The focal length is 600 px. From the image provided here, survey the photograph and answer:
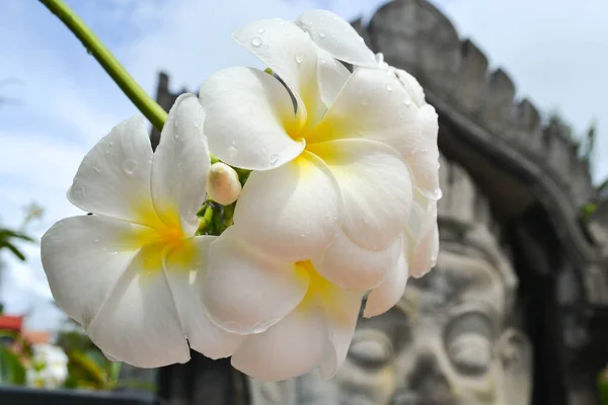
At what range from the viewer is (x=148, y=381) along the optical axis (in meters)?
1.10

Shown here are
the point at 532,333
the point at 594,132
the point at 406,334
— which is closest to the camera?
the point at 406,334

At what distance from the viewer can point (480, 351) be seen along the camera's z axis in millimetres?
805

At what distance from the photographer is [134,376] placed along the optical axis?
1.12 m

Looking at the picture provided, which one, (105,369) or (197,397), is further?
(105,369)

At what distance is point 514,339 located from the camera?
0.95 meters

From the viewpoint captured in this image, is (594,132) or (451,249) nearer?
(451,249)

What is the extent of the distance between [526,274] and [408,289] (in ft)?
0.92

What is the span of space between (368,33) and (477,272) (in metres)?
0.38

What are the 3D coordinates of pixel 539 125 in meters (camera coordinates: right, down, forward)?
(0.36, -0.12, 0.90)

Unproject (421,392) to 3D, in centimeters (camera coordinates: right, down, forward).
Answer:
(16, 25, 79)

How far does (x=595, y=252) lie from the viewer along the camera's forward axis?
847mm

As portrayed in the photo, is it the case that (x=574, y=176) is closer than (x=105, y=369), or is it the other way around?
(x=574, y=176)

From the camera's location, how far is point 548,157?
87 centimetres

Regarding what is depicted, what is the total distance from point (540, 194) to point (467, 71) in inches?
8.4

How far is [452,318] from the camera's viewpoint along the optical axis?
0.83 m

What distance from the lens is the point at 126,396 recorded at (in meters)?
0.75

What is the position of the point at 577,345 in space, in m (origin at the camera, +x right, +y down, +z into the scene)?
(0.39, 0.20, 0.84)

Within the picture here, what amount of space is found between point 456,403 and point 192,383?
396 millimetres

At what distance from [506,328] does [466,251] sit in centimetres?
17

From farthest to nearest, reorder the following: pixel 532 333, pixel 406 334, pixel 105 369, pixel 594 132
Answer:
1. pixel 594 132
2. pixel 105 369
3. pixel 532 333
4. pixel 406 334

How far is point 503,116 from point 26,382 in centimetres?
83

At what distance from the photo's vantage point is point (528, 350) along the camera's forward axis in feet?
3.13
